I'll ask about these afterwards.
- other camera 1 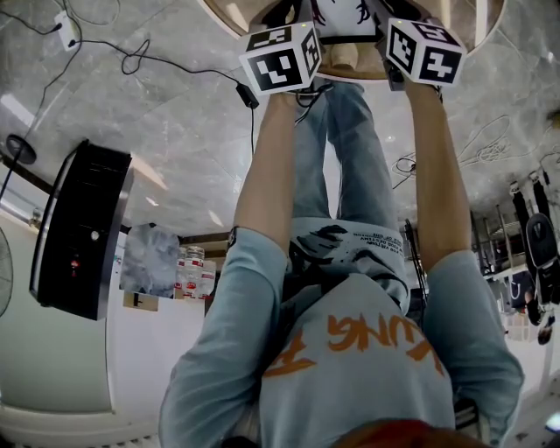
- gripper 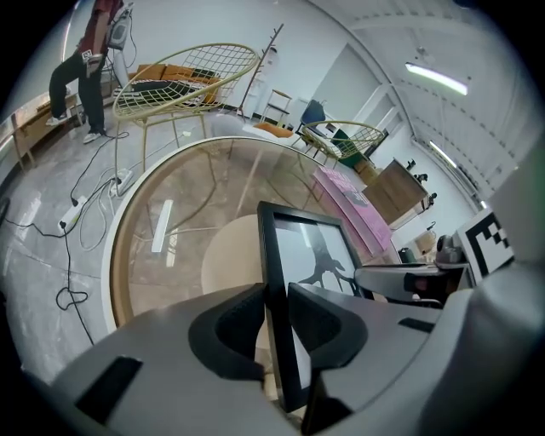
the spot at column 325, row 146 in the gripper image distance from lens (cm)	66.3
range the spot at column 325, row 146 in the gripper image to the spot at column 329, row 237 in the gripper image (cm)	71.8
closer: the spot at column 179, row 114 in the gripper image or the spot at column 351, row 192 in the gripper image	spot at column 351, row 192 in the gripper image
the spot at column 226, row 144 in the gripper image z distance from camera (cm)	25.4
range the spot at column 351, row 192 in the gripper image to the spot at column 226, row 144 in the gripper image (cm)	31.3
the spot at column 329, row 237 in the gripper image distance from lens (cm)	14.6
